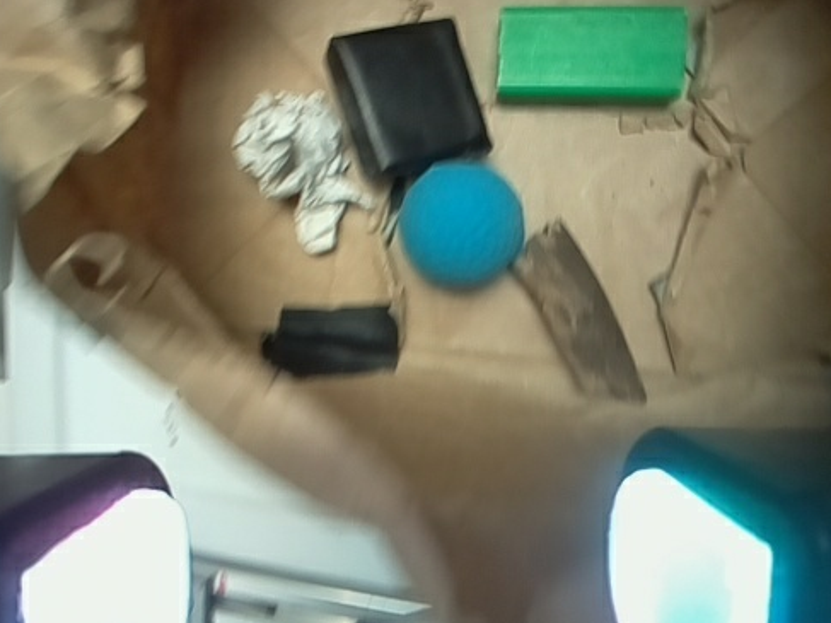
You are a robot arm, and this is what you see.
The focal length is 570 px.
The real-world width of the blue ball is close to 3.8 cm.
The estimate for the length of the green block is 5.9 cm.
The green block at 562,53 and the blue ball at 459,224 are 6.8 cm apart.
The blue ball appears at a camera distance of 16.8 cm.
